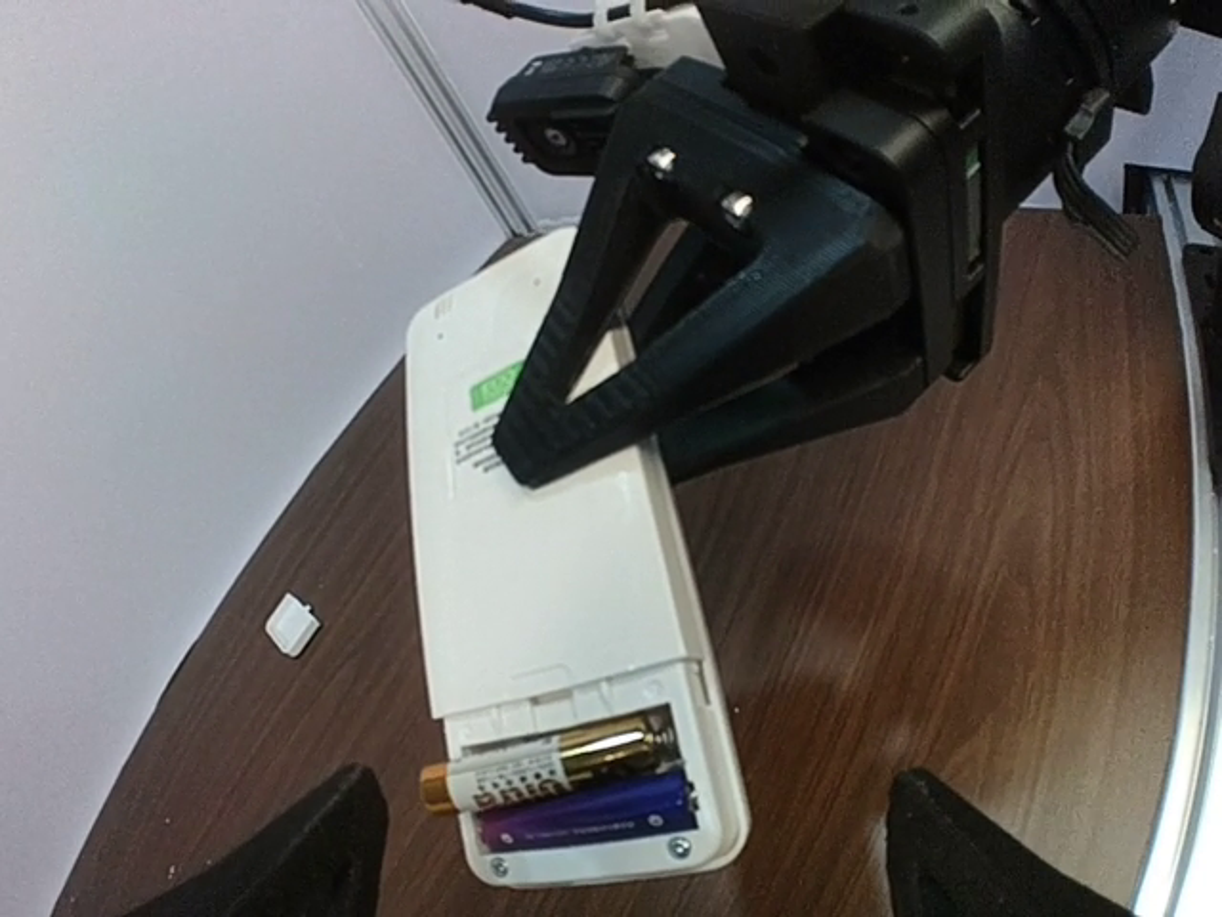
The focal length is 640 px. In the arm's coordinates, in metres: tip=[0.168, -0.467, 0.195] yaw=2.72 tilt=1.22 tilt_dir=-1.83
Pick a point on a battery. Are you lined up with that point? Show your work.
Battery: at (625, 746)
Spot straight below the gripper: (634, 811)
Gap right in the image ≈ 0.001 m
Gap up in the image ≈ 0.010 m
Image right, in the arm's axes = (cos(yaw), sin(yaw)) = (cos(2.72), sin(2.72)) = (-0.912, 0.409)
Image up, in the arm's axes = (-sin(yaw), cos(yaw)) = (-0.409, -0.912)
Move = gap right × image right + gap up × image up = 0.001 × (-0.912, 0.409) + 0.010 × (-0.409, -0.912) = (-0.005, -0.009) m
Goal = tip + move = (0.168, -0.467) + (-0.005, -0.009) = (0.163, -0.476) m
Length of the move = √((-0.005)² + (-0.009)²) = 0.010 m
Lined up (within 0.02 m)? 0.010 < 0.02, so yes
